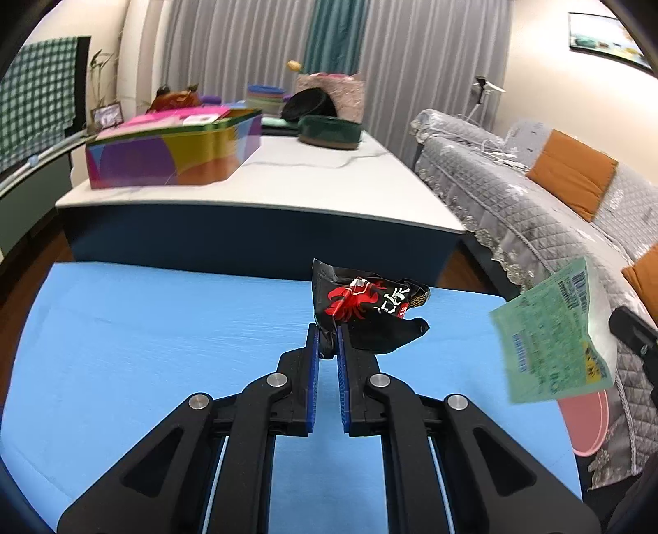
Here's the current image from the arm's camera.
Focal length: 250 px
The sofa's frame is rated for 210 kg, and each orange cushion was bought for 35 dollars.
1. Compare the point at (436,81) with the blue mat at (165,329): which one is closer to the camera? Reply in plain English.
That's the blue mat at (165,329).
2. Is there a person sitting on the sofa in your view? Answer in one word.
No
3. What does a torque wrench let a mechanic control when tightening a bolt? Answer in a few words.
The amount of torque applied
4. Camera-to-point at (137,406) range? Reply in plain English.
That's 5.8 inches.
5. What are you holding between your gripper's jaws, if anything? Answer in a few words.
A black wrapper with red markings
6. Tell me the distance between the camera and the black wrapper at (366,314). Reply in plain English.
Close to 4.5 inches.
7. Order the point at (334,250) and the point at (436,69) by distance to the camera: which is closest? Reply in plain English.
The point at (334,250) is closer.
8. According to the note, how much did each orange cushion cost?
Each orange cushion cost 35 dollars.
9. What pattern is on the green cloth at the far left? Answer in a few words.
A checked pattern
